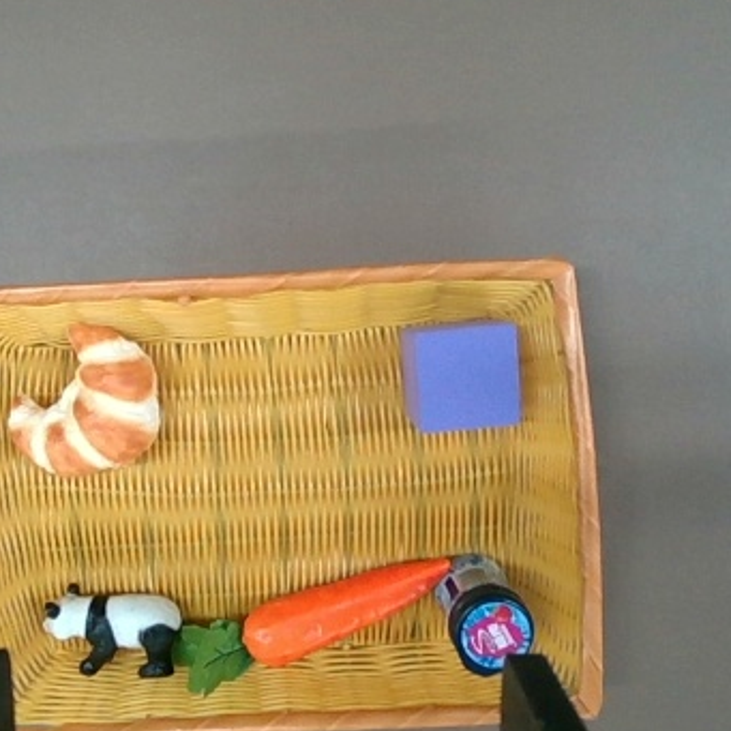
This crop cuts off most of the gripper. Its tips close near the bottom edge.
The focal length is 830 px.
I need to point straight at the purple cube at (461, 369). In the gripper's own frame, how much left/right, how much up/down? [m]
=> The gripper should go 0.099 m right and 0.045 m up.
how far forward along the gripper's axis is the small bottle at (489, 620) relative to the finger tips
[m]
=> Around 0.307 m forward.
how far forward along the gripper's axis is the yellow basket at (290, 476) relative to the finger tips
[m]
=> Around 0.391 m forward.
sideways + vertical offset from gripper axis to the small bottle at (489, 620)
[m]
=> Shift 0.114 m right and 0.099 m down.
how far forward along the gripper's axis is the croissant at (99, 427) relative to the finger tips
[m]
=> Around 0.343 m forward.
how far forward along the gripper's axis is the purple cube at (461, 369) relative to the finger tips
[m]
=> Around 0.329 m forward.
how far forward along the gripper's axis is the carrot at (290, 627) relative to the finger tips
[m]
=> Around 0.361 m forward.
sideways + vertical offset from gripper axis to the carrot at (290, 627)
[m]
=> To line the gripper up with the carrot at (290, 627) in its own frame, it should move 0.002 m left and 0.123 m down.
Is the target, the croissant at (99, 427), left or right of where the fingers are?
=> From what I can see, left.
